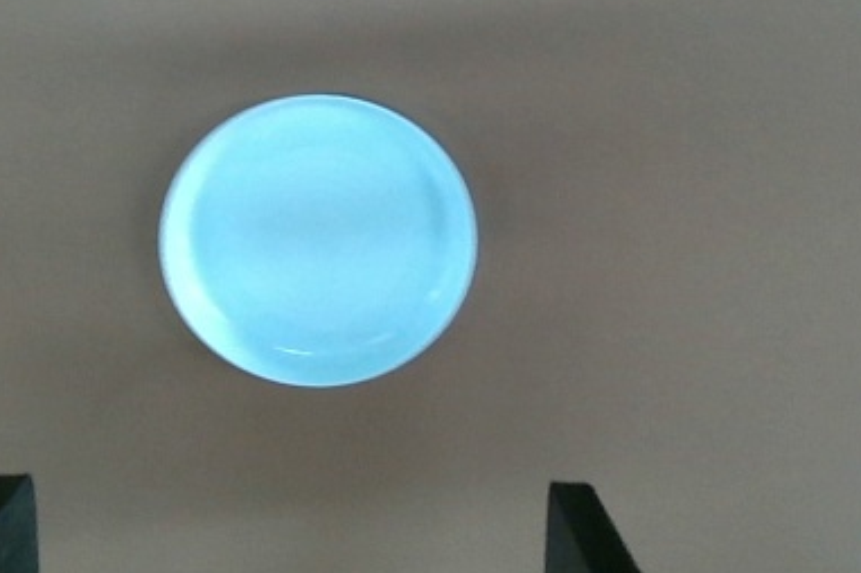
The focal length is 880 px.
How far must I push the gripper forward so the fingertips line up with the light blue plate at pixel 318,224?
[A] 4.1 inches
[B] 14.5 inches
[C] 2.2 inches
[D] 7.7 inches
B
